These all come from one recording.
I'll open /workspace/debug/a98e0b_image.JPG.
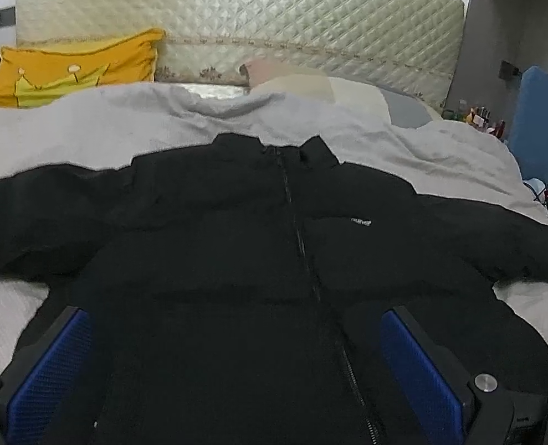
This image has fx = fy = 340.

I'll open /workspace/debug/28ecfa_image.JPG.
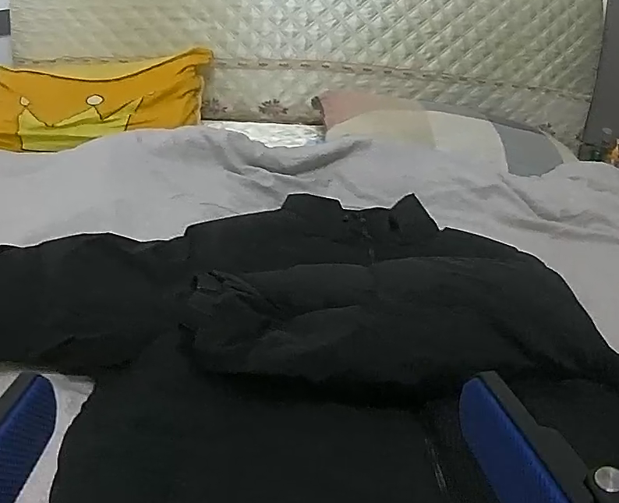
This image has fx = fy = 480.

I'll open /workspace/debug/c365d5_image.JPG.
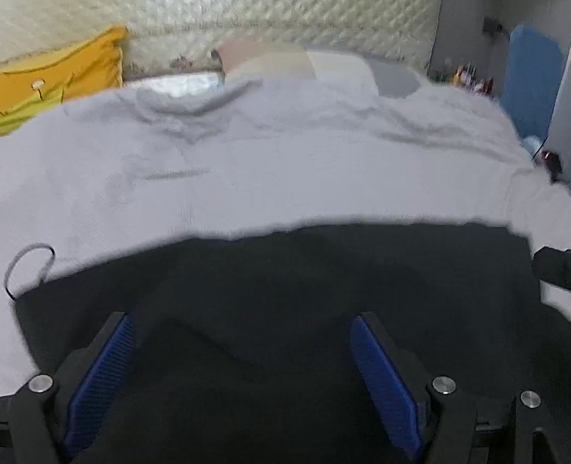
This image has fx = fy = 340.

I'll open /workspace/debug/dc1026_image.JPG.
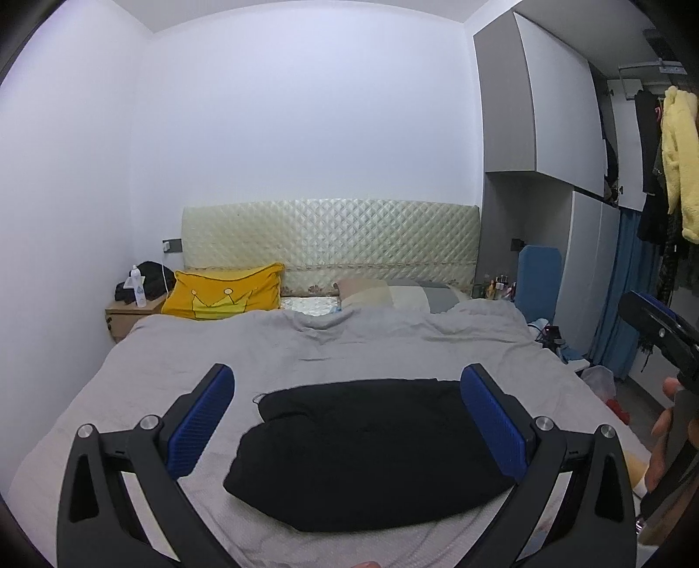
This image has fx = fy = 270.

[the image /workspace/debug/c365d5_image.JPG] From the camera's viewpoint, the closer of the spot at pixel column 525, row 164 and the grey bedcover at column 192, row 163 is the grey bedcover at column 192, row 163.
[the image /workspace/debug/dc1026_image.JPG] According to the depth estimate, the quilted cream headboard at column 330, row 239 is 136.8 cm from the camera.
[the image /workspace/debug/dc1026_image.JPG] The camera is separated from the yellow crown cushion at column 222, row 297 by 115.8 cm.
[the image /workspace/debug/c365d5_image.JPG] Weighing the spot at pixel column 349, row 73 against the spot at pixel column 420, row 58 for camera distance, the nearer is the spot at pixel column 349, row 73.
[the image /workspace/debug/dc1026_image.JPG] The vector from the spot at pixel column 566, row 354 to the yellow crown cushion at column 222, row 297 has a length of 173.0 cm.
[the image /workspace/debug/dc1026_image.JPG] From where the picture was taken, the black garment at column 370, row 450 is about 36.2 cm away.
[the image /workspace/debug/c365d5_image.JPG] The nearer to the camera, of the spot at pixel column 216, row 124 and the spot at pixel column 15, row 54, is the spot at pixel column 216, row 124.
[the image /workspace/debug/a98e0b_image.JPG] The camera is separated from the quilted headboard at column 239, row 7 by 95.1 cm.
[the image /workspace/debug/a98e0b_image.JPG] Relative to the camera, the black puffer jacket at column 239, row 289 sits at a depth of 32.5 cm.
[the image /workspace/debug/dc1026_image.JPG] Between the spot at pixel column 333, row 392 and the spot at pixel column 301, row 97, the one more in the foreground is the spot at pixel column 333, row 392.
